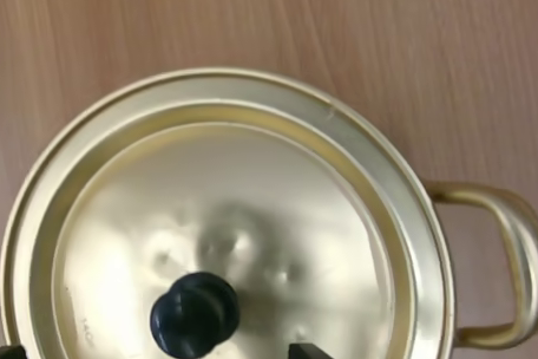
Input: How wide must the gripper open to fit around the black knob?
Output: My estimate is 3.1cm.
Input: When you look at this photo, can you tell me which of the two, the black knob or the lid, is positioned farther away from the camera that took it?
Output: The lid sits farther back.
